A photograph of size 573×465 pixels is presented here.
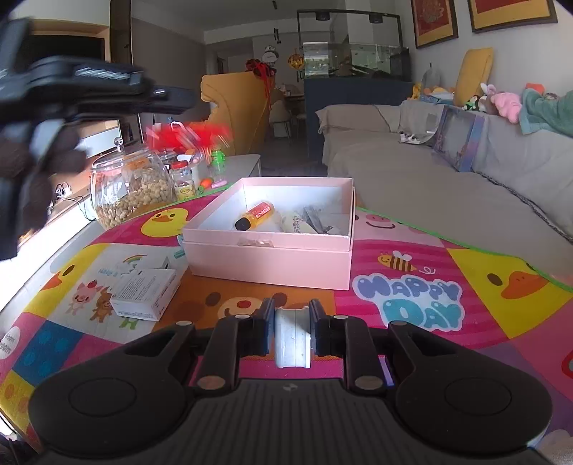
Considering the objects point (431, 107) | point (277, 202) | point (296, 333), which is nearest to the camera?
point (296, 333)

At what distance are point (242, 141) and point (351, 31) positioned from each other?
2.449m

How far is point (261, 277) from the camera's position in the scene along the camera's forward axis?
0.992ft

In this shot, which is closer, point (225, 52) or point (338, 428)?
point (338, 428)

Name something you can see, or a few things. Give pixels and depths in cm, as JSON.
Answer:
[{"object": "grey sofa", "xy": [430, 186], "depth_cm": 74.8}, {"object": "yellow chair", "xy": [233, 104], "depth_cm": 181.8}, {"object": "cartoon play mat", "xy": [405, 297], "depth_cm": 27.0}, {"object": "orange bottle", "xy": [256, 215], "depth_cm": 42.0}, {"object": "white carton", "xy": [147, 293], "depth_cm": 26.5}, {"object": "open pink box", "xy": [265, 247], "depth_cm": 28.2}]

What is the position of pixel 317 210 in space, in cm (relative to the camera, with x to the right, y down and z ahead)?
(4.6, -5.2, 44.9)

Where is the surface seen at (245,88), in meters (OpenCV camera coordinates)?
(-0.336, -1.153, 1.767)

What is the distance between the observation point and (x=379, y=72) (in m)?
2.042

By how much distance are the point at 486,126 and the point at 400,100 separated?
1330mm

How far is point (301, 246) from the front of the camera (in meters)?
0.271

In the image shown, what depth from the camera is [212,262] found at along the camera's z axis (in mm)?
309

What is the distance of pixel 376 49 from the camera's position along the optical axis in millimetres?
1927

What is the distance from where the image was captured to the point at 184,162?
882 millimetres

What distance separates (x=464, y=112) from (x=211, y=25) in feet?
17.043

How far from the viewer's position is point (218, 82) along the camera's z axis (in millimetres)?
1693

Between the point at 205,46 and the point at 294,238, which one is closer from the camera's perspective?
the point at 294,238

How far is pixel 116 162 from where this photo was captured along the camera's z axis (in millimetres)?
625

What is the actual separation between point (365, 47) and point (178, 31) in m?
3.278
